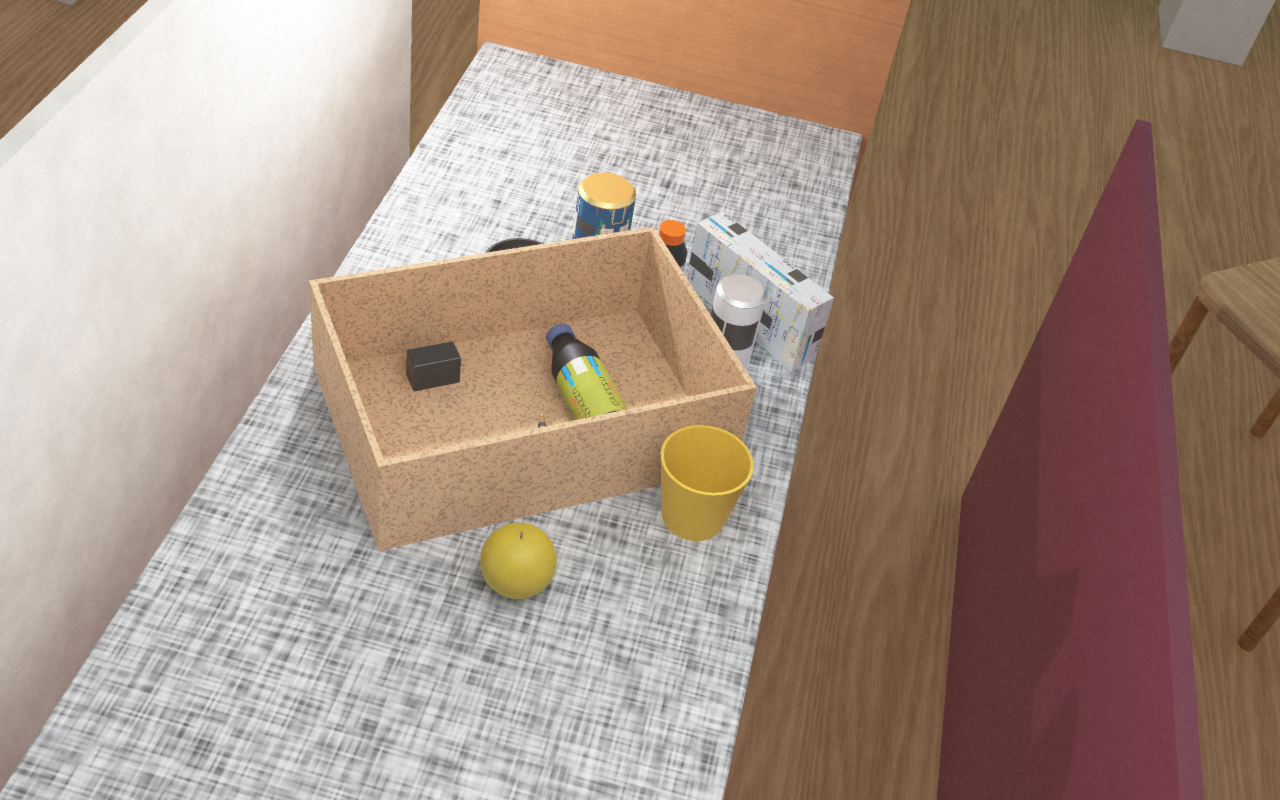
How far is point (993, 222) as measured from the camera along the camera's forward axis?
2960mm

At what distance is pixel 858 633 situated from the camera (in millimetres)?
2124

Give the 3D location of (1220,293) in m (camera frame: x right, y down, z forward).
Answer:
(0.905, -0.166, 2.107)

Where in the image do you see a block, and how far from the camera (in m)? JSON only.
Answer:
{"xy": [433, 366], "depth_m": 1.413}

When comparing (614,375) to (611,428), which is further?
(614,375)

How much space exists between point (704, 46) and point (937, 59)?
174.1 centimetres

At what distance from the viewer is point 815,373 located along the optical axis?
253.7 centimetres

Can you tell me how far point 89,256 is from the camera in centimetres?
122.4

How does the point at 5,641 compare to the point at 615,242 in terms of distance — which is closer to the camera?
the point at 5,641

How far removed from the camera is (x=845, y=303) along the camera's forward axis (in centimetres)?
269.4

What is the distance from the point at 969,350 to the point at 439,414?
4.936 feet

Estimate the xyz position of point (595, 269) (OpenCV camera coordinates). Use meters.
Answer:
(-0.049, -0.144, 1.495)

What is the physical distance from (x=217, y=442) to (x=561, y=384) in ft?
1.622

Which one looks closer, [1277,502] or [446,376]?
[446,376]

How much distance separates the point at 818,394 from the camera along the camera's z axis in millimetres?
2497

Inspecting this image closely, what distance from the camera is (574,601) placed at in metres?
1.270

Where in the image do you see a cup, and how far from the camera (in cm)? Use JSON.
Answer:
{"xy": [704, 471], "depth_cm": 136.4}

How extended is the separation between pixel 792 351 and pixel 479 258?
0.366 meters

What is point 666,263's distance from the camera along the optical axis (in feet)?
4.800
